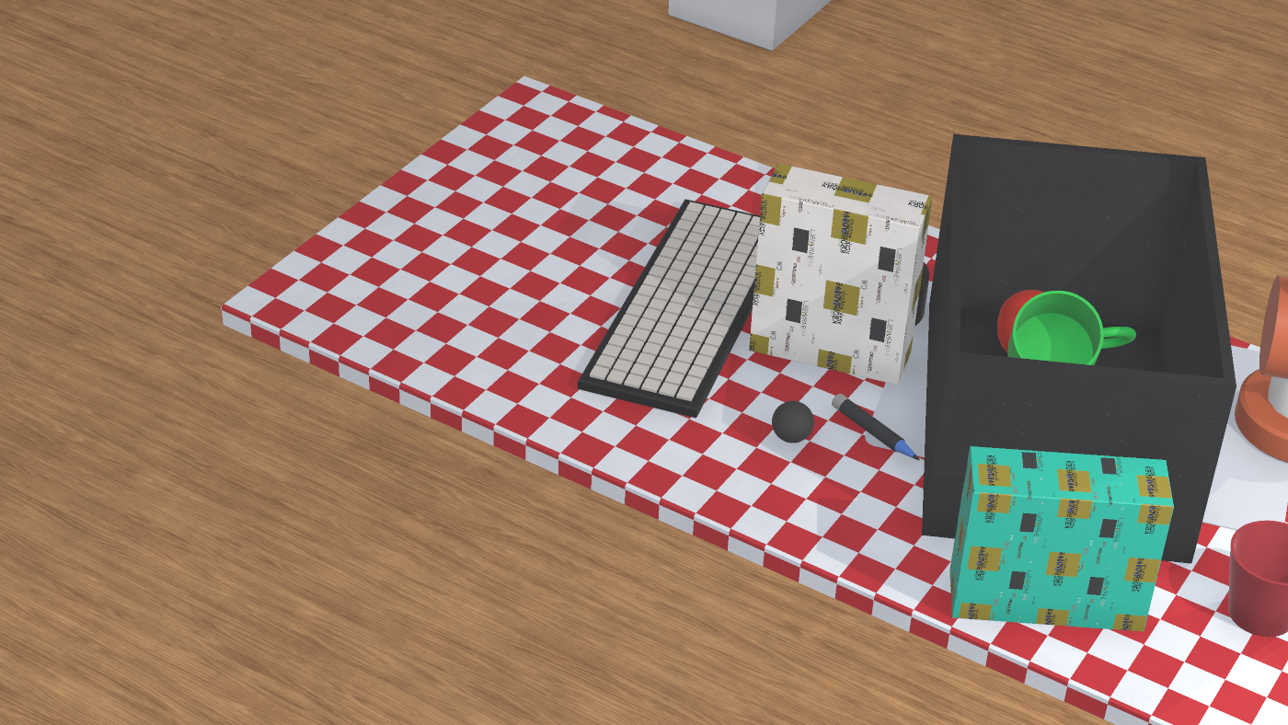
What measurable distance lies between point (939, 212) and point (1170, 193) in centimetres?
140.0

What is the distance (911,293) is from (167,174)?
1.812 m

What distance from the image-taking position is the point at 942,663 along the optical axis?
2.998 meters

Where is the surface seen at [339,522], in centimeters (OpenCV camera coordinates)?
(-41.8, 21.9, 316.7)

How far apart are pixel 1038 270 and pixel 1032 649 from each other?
51.2cm

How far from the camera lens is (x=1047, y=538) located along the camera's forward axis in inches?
82.30

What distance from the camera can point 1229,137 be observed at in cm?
401.8

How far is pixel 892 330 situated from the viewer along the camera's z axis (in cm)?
238.7

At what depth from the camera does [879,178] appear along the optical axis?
387.9 centimetres

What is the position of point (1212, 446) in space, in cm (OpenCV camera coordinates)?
(52.5, 7.8, 213.8)

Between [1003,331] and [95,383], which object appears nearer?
[1003,331]

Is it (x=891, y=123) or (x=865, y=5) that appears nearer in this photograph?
(x=891, y=123)

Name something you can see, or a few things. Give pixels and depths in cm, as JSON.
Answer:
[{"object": "mug", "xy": [1063, 330], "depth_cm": 240.2}, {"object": "ball", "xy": [792, 421], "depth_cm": 232.1}]

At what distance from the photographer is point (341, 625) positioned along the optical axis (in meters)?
3.013

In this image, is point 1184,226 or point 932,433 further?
point 1184,226

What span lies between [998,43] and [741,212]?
173.6cm

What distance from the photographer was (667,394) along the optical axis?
93.64 inches

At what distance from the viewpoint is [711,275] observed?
254.1cm
